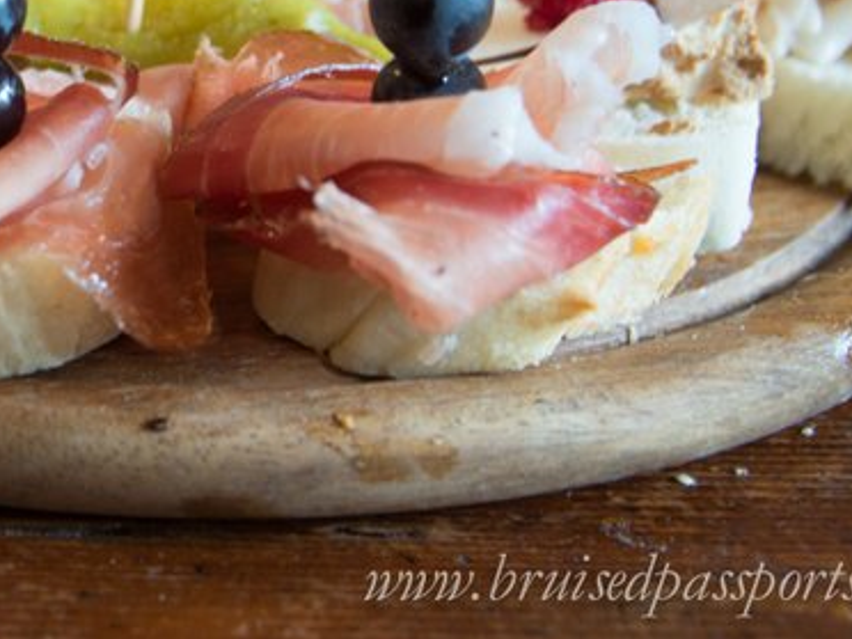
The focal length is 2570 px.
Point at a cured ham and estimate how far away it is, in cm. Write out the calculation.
Pixel: (424, 129)
Opposite edges: (163, 179), (658, 65)
Apparent span = sqrt((658 - 163)**2 + (179 - 65)**2) = 508 px
Actual span ~ 7.4 cm
Distance = focal length * actual span / apparent span = 2570 * 7.4 / 508 = 37.4 cm
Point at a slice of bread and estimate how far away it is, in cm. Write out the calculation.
Pixel: (505, 326)
Opposite edges: (275, 330), (692, 257)
Apparent span = sqrt((692 - 275)**2 + (330 - 257)**2) = 423 px
Actual span ~ 6.1 cm
Distance = focal length * actual span / apparent span = 2570 * 6.1 / 423 = 37.1 cm
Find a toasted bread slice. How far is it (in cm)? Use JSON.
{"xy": [701, 85], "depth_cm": 40.1}
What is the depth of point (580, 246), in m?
0.361
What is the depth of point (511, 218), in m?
0.361
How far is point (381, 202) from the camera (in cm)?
36.4
